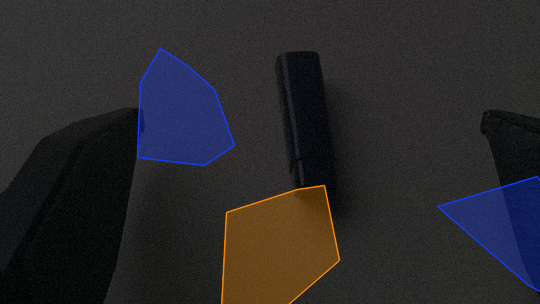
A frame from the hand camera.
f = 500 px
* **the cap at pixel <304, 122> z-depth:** 10.6 cm
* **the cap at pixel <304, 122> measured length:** 3.3 cm
